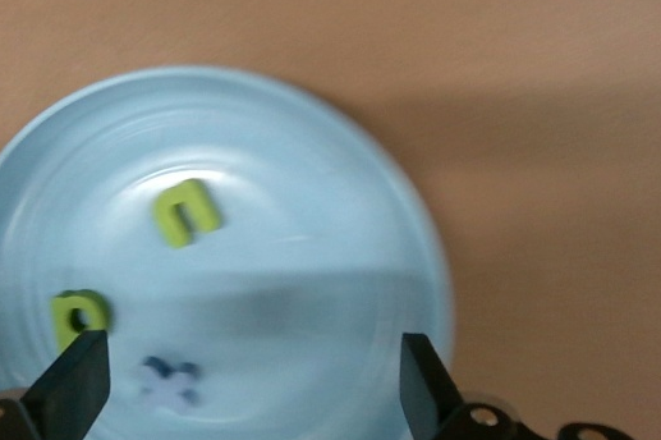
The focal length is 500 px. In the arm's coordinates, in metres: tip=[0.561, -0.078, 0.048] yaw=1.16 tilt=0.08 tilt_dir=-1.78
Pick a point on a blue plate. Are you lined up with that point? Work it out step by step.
Blue plate: at (288, 302)
Going straight down, the gripper lands at: (270, 304)
Gap right in the picture ≈ 0.008 m
Gap up in the picture ≈ 0.001 m
Picture right, in the arm's axes = (cos(yaw), sin(yaw)) = (cos(1.16), sin(1.16)) = (0.399, 0.917)
Picture up, in the arm's axes = (-sin(yaw), cos(yaw)) = (-0.917, 0.399)
Move = gap right × picture right + gap up × picture up = 0.008 × (0.399, 0.917) + 0.001 × (-0.917, 0.399) = (0.002, 0.008) m
New position = tip + move = (0.561, -0.078) + (0.002, 0.008) = (0.563, -0.070) m
Distance to move = √(0.002² + 0.008²) = 0.008 m
Lined up (within 0.02 m)? 0.008 < 0.02, so yes
